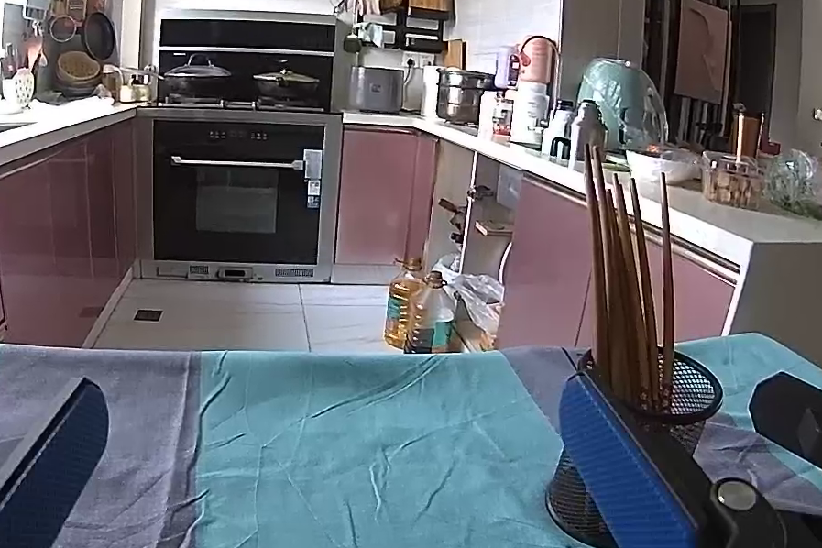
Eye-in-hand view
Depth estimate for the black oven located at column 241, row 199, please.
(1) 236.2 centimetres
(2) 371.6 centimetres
1

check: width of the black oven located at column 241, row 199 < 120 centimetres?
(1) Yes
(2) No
1

